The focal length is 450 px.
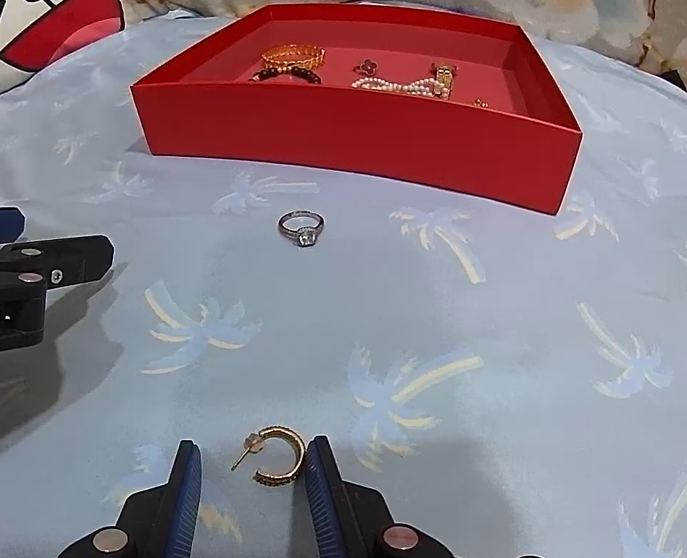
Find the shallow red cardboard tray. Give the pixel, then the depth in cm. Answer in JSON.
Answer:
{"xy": [359, 130], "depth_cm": 21.6}

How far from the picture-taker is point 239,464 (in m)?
0.118

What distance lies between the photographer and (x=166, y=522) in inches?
2.92

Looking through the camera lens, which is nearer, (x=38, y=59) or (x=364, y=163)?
(x=364, y=163)

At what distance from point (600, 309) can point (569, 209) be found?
0.074 meters

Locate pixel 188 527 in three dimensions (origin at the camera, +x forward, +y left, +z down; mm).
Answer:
(89, 35, 58)

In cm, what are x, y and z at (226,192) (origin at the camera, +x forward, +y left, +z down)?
(22.0, 5.8, -4.5)

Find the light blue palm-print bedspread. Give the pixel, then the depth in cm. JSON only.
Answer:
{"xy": [504, 510], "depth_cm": 11.1}

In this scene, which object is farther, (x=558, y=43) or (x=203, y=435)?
(x=558, y=43)

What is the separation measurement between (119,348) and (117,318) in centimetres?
1.6

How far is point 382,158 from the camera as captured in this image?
0.739ft

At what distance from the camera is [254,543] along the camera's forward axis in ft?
0.333

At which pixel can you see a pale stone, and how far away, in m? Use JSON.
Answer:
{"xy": [305, 235], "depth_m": 0.192}

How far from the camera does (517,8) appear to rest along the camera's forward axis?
43.9 centimetres

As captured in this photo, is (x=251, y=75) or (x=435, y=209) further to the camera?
(x=251, y=75)

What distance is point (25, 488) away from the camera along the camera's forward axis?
103mm

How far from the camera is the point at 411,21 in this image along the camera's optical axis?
1.212 ft

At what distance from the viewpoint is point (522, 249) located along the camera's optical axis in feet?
0.644

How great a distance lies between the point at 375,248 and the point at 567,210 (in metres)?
0.118

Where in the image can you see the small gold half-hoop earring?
(275, 459)

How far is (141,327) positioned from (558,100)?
9.72 inches
